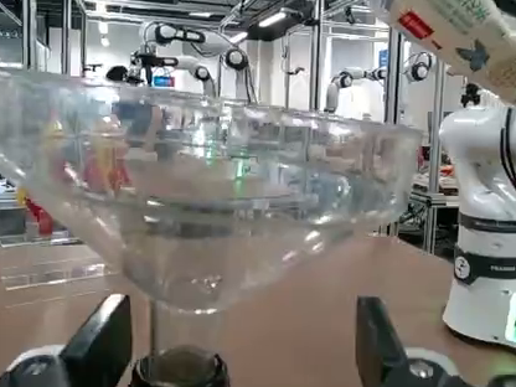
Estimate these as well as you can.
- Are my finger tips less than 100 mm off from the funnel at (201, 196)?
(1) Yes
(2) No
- (1)
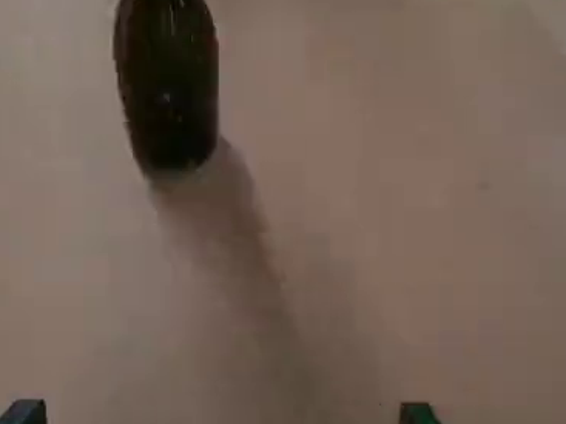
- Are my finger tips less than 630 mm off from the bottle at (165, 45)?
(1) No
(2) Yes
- (2)
